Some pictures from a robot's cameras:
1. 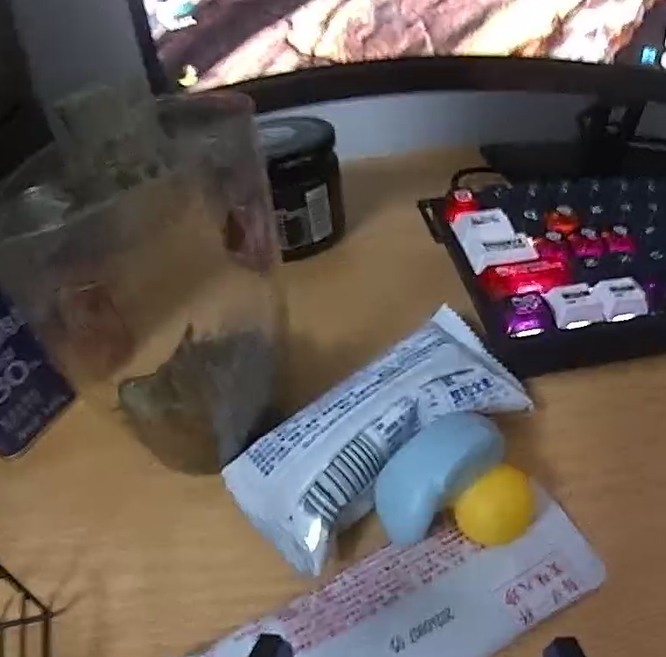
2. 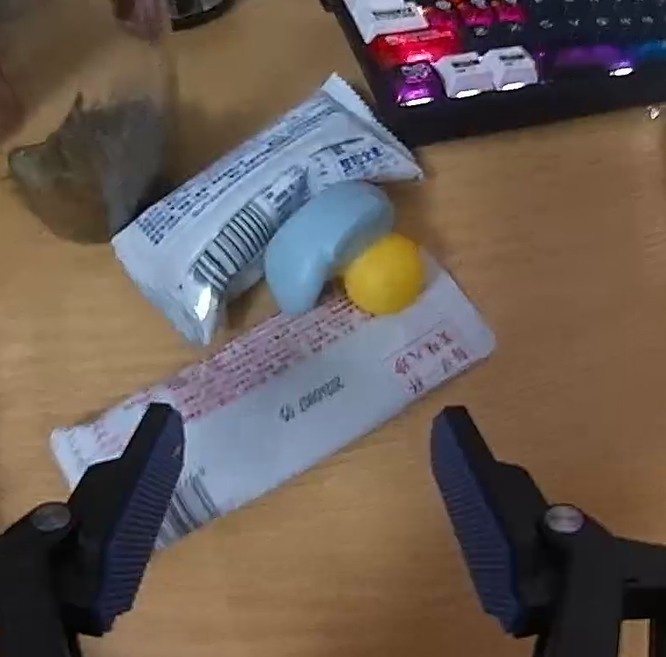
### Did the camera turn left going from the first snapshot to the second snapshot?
no

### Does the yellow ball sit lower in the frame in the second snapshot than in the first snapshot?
no

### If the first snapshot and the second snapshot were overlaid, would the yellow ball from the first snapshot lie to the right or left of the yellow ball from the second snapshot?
right

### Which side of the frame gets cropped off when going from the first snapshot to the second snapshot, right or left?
left

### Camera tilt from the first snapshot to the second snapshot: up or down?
down

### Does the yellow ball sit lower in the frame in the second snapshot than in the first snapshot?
no

